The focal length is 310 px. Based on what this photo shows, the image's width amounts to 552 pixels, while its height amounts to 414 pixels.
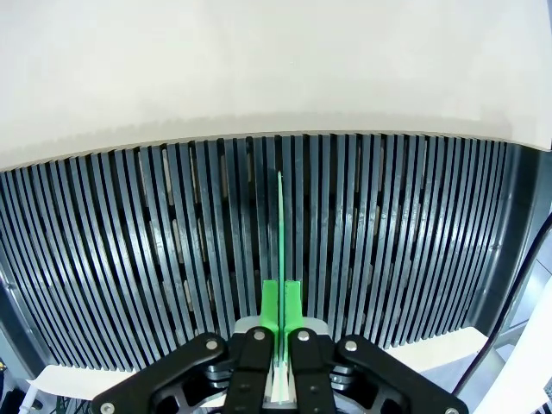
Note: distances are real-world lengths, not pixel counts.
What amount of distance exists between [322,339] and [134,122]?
0.523 ft

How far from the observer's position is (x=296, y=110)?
0.593 feet

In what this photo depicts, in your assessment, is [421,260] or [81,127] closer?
[81,127]

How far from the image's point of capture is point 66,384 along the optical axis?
0.24 m

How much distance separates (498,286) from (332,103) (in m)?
0.21

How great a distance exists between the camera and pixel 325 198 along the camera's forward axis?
7.10 inches

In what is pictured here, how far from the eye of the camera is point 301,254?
0.19 m

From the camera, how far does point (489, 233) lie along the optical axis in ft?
0.69

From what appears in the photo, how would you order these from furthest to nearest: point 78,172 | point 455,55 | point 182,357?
1. point 455,55
2. point 78,172
3. point 182,357

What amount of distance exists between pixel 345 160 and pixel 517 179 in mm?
152

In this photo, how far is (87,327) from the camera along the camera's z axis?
7.65 inches

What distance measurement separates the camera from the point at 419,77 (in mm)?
180

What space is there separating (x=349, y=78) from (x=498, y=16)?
15.8 centimetres

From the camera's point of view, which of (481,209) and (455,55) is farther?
(481,209)

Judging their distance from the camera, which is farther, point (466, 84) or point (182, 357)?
point (466, 84)

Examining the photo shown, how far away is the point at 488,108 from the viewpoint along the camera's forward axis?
193mm

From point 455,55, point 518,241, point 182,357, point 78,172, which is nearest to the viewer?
point 182,357

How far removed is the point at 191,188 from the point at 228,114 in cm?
5.0

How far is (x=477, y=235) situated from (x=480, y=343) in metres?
0.20

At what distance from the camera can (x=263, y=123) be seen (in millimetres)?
181

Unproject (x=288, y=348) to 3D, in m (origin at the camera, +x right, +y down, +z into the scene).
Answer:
(0.004, 0.045, 0.096)

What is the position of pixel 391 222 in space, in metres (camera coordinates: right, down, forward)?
(0.076, 0.005, 0.193)

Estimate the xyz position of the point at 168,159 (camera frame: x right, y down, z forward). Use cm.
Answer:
(-5.9, -3.1, 16.1)
